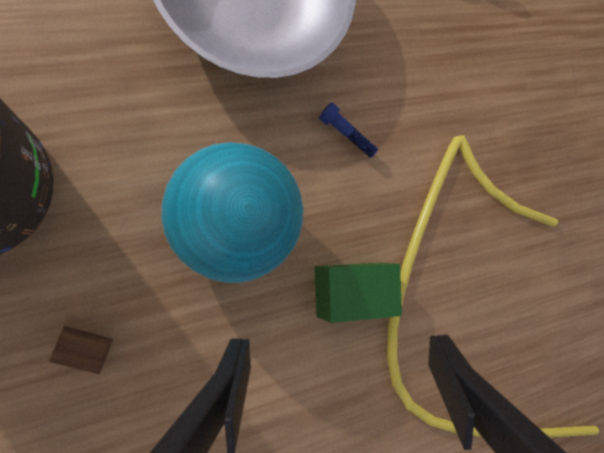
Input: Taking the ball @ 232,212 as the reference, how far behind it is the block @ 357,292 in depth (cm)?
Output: 6.4 centimetres
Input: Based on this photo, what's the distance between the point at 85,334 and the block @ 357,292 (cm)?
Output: 13.9 centimetres
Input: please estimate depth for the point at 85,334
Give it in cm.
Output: 22.7 centimetres
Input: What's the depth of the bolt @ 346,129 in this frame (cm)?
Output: 27.4 centimetres
